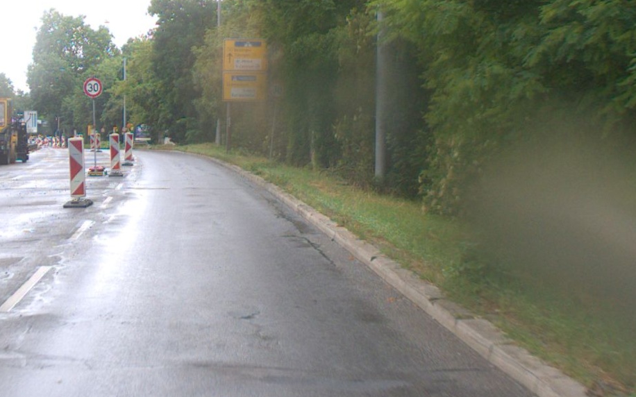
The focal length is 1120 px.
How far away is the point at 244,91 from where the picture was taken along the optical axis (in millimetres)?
56611

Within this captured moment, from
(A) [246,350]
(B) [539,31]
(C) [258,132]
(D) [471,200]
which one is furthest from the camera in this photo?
(C) [258,132]

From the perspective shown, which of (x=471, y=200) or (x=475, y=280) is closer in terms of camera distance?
(x=475, y=280)

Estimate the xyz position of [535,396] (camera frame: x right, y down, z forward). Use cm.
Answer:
(122, 106, 653)

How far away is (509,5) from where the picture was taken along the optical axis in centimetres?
1268

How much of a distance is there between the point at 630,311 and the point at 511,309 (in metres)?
1.28

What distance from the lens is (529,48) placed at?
11761 mm

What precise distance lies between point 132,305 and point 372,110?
23.7m

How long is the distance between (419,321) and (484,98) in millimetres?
5539

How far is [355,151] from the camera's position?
33191 millimetres

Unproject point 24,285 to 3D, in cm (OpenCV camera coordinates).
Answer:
(-272, 78, 1030)

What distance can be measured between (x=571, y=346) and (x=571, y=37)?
4.75m

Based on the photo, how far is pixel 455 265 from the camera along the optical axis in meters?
10.0

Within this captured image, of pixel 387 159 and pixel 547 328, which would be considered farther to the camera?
pixel 387 159

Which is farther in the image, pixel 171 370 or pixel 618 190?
pixel 618 190

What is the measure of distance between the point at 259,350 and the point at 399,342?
1015 millimetres

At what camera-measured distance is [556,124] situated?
1268 cm

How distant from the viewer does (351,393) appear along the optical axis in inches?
253

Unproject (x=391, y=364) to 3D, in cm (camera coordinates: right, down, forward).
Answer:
(47, 101, 738)

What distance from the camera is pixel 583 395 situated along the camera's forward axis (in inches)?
243

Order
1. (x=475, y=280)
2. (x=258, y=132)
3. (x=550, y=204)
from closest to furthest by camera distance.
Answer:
(x=475, y=280) → (x=550, y=204) → (x=258, y=132)

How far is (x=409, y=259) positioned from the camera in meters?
10.9

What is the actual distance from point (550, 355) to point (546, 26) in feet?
17.0
